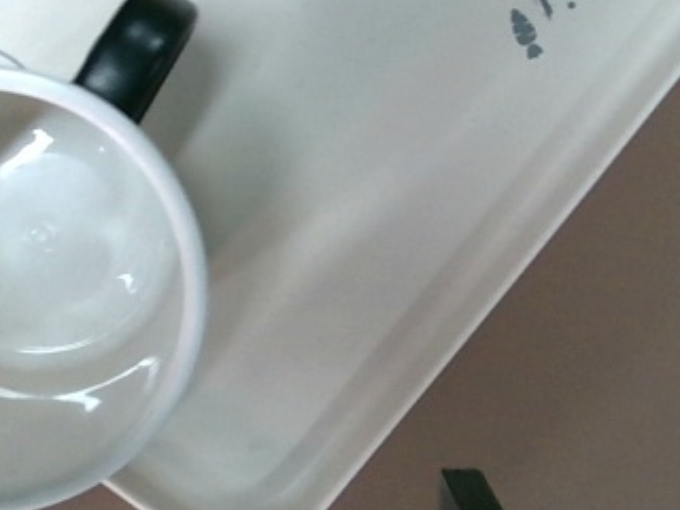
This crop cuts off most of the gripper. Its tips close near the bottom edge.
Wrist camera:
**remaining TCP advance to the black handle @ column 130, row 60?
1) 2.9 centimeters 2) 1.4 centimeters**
1

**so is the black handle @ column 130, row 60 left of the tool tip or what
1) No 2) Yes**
2

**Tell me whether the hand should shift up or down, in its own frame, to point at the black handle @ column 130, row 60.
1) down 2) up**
2

